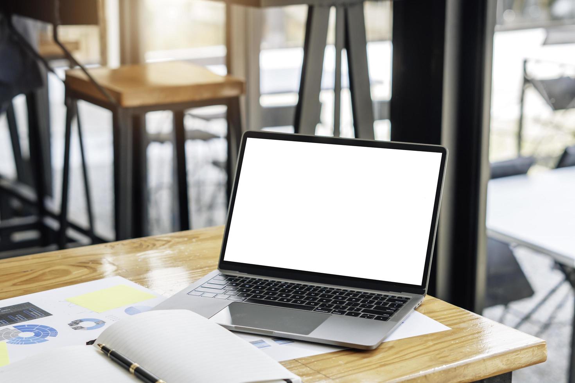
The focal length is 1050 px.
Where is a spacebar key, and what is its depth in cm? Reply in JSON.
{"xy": [279, 303], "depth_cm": 135.1}
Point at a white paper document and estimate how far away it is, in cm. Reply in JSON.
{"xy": [313, 349], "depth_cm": 124.3}
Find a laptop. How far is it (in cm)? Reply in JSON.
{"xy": [323, 239], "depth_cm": 142.4}
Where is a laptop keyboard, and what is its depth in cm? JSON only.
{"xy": [302, 296], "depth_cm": 137.6}
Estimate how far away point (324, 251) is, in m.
1.42
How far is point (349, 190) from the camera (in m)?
1.43
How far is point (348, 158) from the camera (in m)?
1.44
